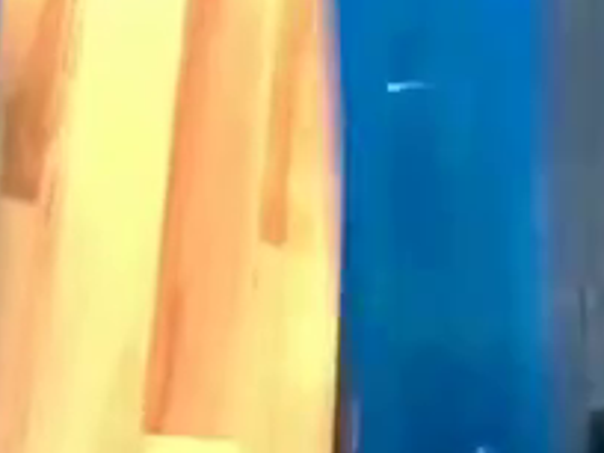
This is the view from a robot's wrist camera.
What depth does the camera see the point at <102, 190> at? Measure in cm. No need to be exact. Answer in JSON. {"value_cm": 27}
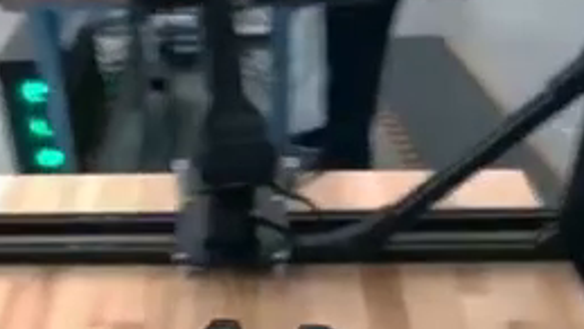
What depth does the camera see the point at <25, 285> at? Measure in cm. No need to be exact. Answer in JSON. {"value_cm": 75}
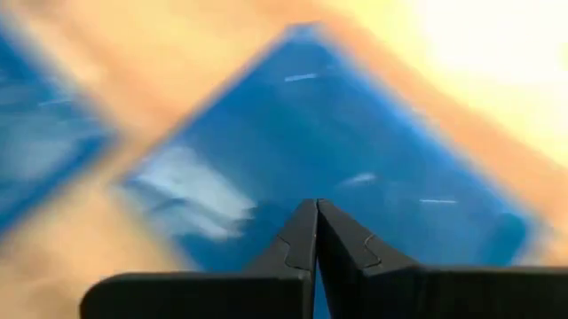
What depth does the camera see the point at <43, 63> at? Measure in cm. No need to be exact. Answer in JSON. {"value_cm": 16}
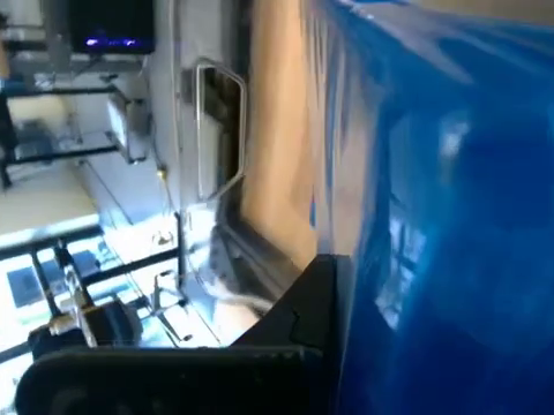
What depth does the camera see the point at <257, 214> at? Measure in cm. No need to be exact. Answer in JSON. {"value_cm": 36}
